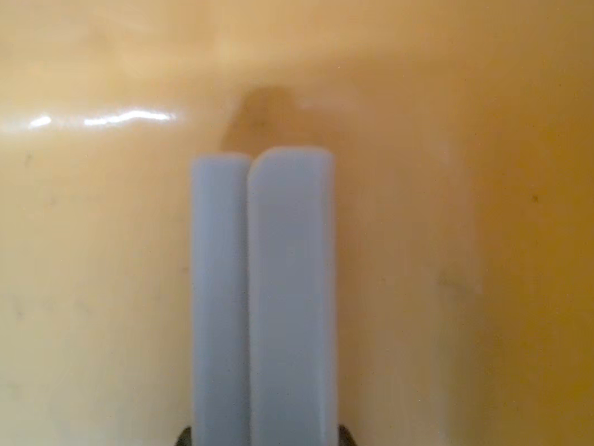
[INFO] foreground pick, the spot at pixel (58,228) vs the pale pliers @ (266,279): The pale pliers @ (266,279)
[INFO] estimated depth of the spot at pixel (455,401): 0.100m
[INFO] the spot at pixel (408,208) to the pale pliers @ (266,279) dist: 0.047m
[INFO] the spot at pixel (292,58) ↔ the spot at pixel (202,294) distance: 0.057m
